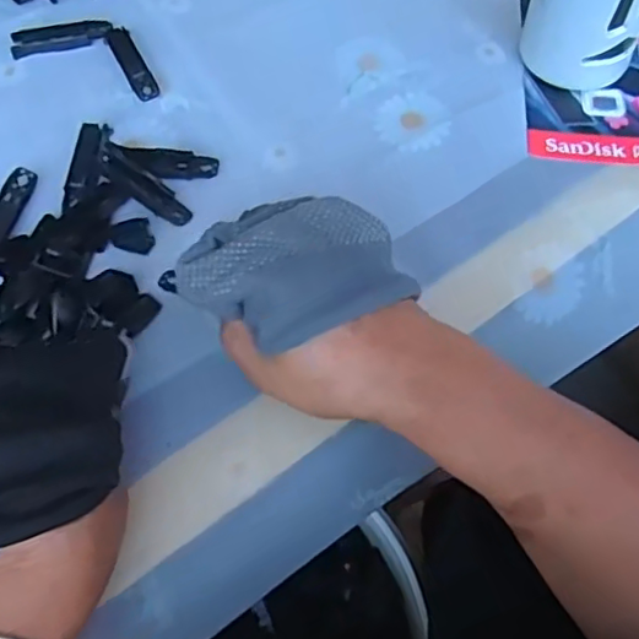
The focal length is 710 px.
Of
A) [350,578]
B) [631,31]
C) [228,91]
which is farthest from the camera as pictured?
[350,578]

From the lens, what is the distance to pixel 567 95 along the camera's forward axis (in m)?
0.44

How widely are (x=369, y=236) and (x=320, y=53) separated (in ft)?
0.59

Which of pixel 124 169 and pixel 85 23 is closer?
pixel 124 169

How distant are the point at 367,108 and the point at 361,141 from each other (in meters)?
0.03

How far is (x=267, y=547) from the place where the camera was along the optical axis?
0.37m

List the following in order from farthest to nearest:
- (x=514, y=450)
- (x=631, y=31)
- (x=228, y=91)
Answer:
1. (x=228, y=91)
2. (x=631, y=31)
3. (x=514, y=450)

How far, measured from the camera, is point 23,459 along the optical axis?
0.933 feet

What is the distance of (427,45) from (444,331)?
23.7 centimetres

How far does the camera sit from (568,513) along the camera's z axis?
310mm

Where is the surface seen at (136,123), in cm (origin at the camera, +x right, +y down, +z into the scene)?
(-11.3, -12.3, 44.0)

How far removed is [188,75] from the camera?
17.83 inches

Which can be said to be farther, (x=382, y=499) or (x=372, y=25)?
(x=372, y=25)

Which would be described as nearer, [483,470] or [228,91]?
[483,470]

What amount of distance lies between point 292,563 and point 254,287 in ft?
0.51

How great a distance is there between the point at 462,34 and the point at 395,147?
11.1 cm

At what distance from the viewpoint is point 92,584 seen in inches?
11.81

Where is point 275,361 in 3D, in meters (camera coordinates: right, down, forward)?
(-0.019, 0.018, 0.327)

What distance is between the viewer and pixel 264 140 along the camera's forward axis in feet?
1.42

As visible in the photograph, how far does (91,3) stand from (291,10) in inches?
5.39

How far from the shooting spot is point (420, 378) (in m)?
0.31

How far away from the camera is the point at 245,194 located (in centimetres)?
41.5

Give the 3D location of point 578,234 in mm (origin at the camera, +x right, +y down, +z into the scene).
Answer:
(148, -49, 396)
